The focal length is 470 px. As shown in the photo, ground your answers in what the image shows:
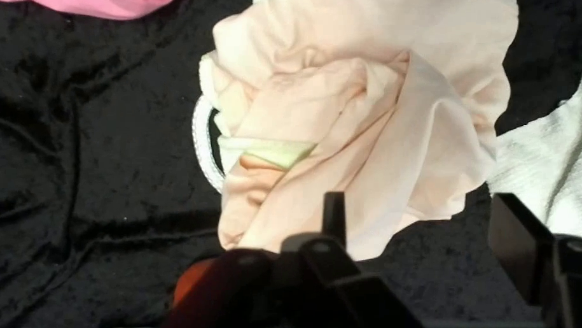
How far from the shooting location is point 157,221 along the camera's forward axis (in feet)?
1.439

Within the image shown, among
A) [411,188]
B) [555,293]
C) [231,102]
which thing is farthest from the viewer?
[231,102]

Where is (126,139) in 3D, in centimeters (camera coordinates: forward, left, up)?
(41.3, 13.9, 2.1)

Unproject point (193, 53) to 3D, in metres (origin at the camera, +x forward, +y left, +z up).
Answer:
(0.388, 0.079, 0.090)

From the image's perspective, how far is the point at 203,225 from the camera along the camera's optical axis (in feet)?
1.444

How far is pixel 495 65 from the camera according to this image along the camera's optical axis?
0.352m

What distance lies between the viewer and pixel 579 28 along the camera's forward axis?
37.7 centimetres

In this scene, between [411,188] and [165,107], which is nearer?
[411,188]

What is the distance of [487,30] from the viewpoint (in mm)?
332

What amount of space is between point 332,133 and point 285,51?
65 millimetres

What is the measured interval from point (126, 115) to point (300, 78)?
0.550ft

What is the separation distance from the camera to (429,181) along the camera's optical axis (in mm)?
291

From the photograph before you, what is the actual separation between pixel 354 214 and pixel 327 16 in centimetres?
13.3

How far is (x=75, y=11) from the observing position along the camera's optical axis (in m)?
0.347

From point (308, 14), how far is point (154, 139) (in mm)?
181

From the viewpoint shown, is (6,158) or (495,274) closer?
(6,158)

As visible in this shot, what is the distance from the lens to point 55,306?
46.8 cm

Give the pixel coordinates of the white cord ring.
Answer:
(202,139)
